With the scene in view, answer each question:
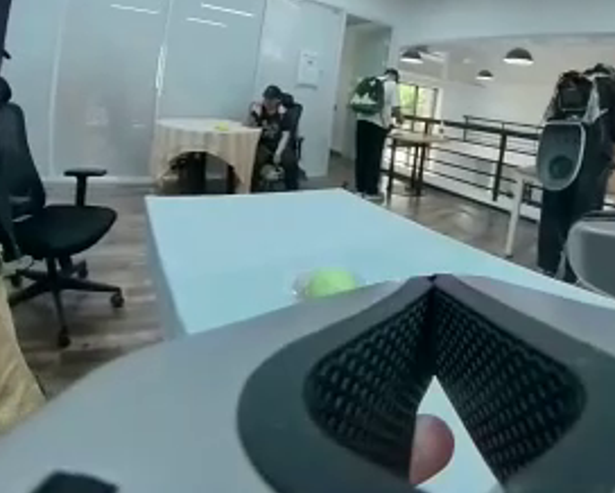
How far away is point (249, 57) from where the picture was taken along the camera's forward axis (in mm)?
3495

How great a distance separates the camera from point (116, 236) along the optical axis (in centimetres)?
247.9

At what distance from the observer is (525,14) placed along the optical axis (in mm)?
2506

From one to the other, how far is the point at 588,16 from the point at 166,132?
13.481 ft

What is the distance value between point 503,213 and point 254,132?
2.756 metres

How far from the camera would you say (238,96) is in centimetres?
367.0

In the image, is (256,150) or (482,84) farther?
(482,84)

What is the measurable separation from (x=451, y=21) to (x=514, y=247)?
3.008 m

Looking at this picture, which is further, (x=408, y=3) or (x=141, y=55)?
(x=408, y=3)

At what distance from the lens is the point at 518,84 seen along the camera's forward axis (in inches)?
150.62

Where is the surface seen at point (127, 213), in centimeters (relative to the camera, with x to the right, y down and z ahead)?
(-144.5, -18.9, 283.2)

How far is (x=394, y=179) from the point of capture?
4444 millimetres

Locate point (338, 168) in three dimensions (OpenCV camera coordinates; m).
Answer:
(0.398, -1.065, 4.750)

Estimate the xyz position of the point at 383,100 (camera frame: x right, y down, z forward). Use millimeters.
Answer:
(745, -1502, 3302)

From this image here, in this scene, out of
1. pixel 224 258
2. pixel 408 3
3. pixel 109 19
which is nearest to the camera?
pixel 224 258

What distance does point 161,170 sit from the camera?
324.9 centimetres

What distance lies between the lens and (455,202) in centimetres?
369.3

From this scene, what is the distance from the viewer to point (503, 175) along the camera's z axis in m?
3.841

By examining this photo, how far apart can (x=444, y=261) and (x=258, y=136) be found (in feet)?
8.712

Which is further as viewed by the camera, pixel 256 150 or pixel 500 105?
pixel 500 105

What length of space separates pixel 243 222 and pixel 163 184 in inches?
106.31

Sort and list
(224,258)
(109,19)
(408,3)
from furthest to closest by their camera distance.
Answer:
(408,3) → (109,19) → (224,258)

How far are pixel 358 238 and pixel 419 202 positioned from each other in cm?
280.8
